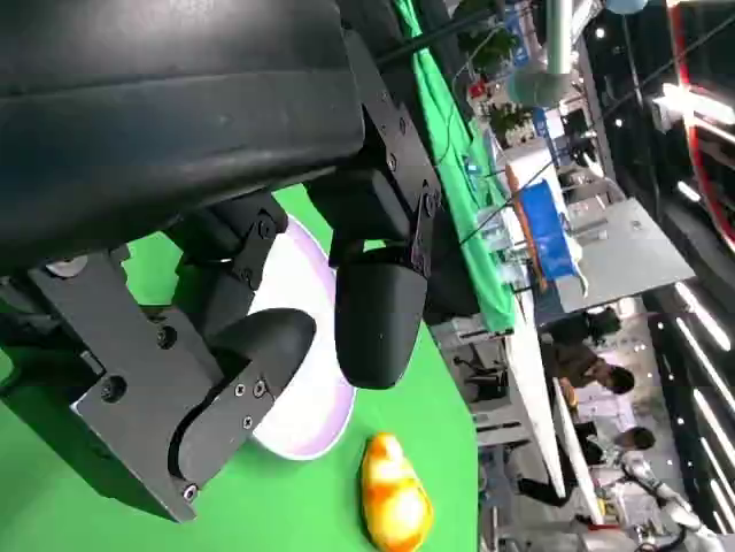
Input: Depth reading at the point at (636, 105)?
[A] 4.50 meters
[B] 2.21 meters
[C] 1.08 meters
Output: A
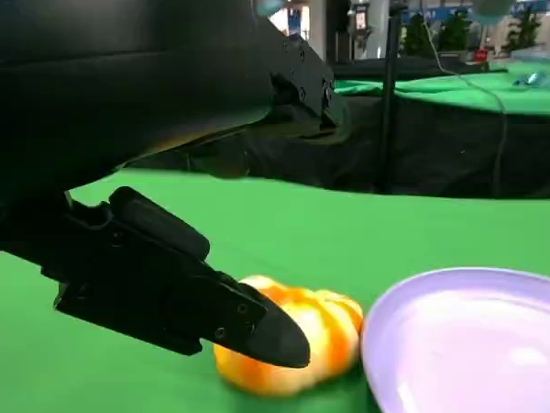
Input: Depth reading at the point at (347, 145)?
[A] 0.78 meters
[B] 1.35 meters
[C] 2.32 meters
Output: A
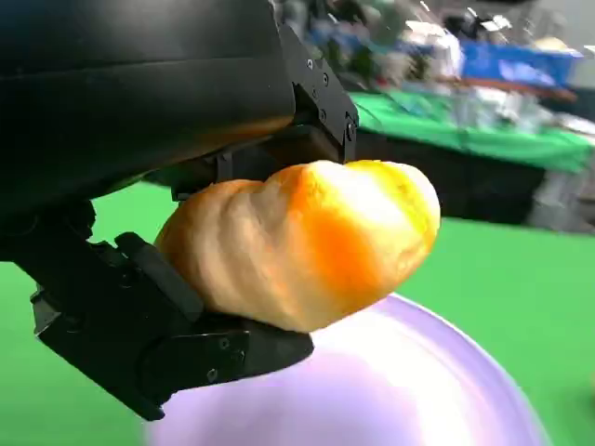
Input: Depth reading at the point at (469, 166)?
[A] 0.81 meters
[B] 0.37 meters
[C] 0.17 meters
Output: A
